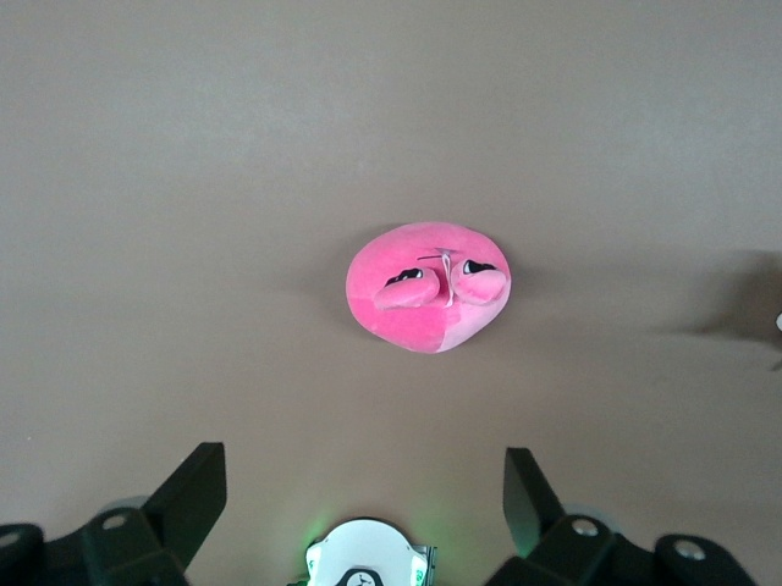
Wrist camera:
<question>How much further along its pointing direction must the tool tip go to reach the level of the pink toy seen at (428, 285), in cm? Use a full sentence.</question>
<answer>To be level with the pink toy seen at (428, 285), the gripper must still advance 28cm.</answer>
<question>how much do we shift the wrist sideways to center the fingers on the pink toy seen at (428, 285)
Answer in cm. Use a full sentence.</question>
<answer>The left/right gap between the gripper fingers and the pink toy seen at (428, 285) measures 4cm to the right.</answer>
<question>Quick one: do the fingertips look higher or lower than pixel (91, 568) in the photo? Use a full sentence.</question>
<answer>The fingertips are higher in the photo.</answer>
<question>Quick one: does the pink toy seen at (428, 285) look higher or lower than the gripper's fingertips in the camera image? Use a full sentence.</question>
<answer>The pink toy seen at (428, 285) is higher in the camera image.</answer>
